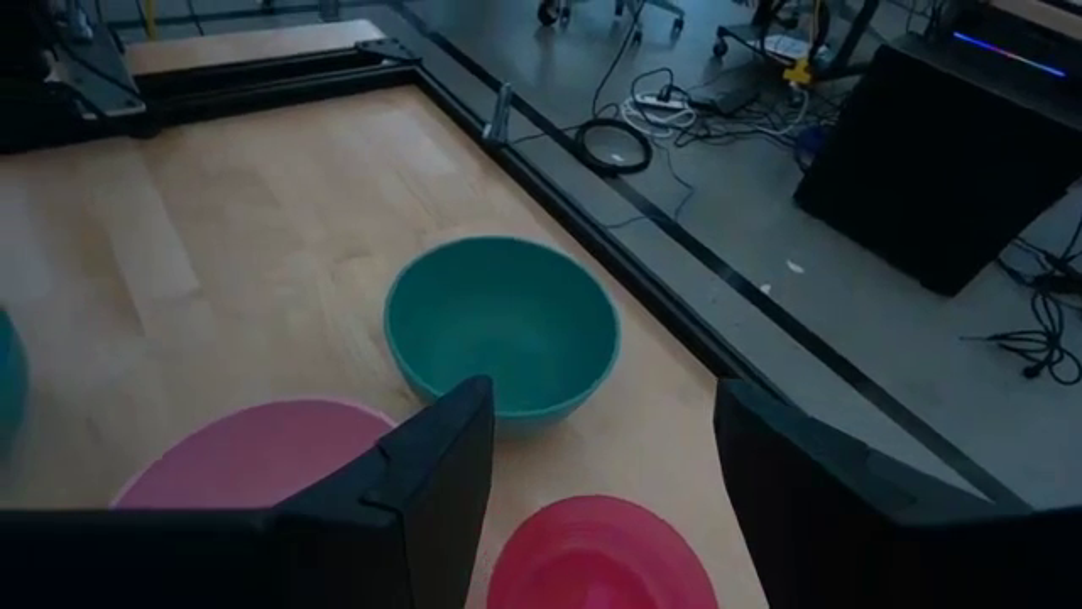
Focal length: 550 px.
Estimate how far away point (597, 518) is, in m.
0.320
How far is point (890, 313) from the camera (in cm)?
173.8
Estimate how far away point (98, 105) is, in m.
0.510
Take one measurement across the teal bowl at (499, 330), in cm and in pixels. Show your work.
Actual size ≈ 15.2 cm
Edges: (389, 294), (616, 359)
Apparent size = √((616 - 389)² + (359 - 294)²) = 236 px
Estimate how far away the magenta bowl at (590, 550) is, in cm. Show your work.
Actual size ≈ 10.8 cm
Edges: (501, 552), (694, 552)
Apparent size = 694 - 501 = 193 px
Depth = focal length · actual size / apparent size = 550 · 10.8 / 193 = 30.8 cm
